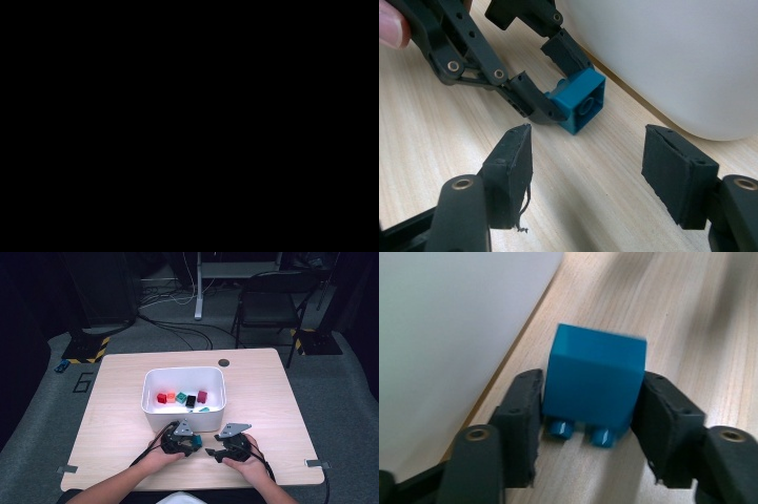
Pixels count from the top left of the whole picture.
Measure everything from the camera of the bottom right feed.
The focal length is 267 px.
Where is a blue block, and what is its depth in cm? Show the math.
Pixel: (595, 379)
Edges: (546, 377), (639, 396)
Apparent size = √((639 - 546)² + (396 - 377)²) = 95 px
Actual size ≈ 3.0 cm
Depth = focal length × actual size / apparent size = 267 × 3.0 / 95 = 8.4 cm
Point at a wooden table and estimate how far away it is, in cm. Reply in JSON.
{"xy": [675, 306], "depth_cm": 13.8}
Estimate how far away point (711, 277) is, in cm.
14.7
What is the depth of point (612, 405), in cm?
8.6
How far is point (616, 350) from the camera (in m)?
0.08
